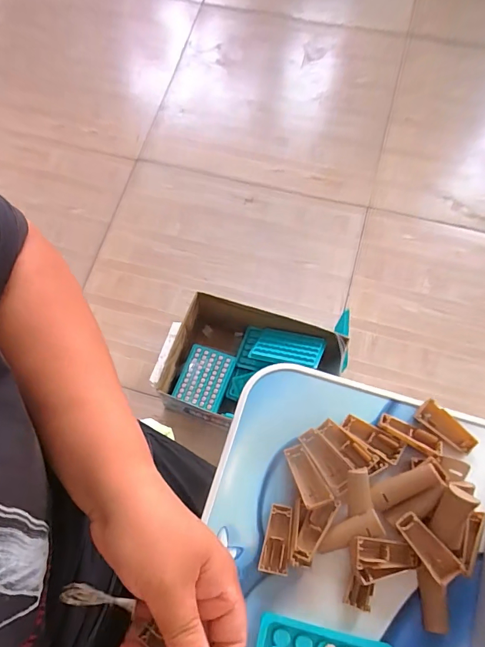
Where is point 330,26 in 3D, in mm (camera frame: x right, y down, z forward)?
(241, -832, 1459)

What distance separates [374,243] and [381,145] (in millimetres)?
325

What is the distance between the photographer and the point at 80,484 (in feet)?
0.732

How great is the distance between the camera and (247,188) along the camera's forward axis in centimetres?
114.5

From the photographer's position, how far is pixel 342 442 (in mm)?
329

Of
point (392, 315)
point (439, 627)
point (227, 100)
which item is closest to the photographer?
point (439, 627)

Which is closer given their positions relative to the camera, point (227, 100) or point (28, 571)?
point (28, 571)

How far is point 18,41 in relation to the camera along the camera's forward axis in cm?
122.2

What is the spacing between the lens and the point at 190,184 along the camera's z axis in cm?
117.0

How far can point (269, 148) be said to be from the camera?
48.27 inches

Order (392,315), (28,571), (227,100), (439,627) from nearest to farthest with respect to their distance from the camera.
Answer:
(28,571) → (439,627) → (392,315) → (227,100)

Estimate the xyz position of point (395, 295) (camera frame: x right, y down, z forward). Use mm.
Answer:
(343, -48, 1029)

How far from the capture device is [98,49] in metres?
1.269

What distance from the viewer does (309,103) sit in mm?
1325

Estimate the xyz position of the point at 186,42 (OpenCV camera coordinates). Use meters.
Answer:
(-0.174, -0.769, 1.365)

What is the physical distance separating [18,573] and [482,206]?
1.253m

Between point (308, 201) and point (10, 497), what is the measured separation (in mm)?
1060

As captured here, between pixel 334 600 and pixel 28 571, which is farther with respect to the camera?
pixel 334 600

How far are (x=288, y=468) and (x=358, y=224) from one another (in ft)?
2.952

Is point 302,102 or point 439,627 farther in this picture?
point 302,102

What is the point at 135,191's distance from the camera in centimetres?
112.9

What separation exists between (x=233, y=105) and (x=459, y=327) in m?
0.841

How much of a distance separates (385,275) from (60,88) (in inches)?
38.85
